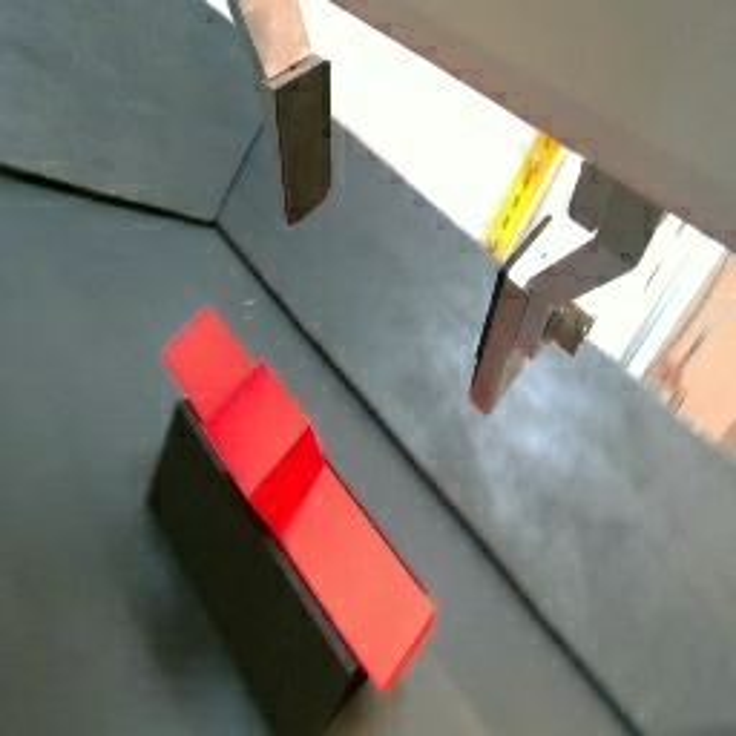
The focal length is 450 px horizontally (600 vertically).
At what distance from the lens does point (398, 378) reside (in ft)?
1.428

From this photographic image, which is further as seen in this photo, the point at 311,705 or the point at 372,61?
the point at 372,61

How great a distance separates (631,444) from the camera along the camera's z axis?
396mm

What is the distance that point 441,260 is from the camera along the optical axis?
0.486m

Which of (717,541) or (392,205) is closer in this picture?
(717,541)

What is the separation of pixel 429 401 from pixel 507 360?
1.017 feet

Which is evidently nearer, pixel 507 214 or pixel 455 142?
pixel 507 214

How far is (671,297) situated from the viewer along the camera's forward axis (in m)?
0.455

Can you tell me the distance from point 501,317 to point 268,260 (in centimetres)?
42.5

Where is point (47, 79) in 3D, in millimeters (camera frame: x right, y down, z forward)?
(-265, -186, 379)

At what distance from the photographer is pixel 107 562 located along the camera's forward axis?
0.638 feet

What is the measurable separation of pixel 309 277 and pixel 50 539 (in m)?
0.337

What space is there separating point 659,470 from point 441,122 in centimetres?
39.4

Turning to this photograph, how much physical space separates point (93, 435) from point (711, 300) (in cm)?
56.7

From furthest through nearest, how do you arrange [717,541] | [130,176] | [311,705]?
[130,176]
[717,541]
[311,705]

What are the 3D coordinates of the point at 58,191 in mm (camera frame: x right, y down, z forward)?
(-262, -118, 389)

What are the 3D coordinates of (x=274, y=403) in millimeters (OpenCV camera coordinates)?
(-32, 9, 169)

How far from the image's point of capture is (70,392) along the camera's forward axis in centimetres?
24.7

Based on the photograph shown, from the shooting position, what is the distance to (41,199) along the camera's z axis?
1.200 feet

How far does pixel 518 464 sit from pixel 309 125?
1.044ft

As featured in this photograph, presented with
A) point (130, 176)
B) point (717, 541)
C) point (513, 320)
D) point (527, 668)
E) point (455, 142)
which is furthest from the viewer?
point (455, 142)

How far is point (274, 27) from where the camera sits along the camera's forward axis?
0.423ft

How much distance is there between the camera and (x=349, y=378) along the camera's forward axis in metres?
0.439
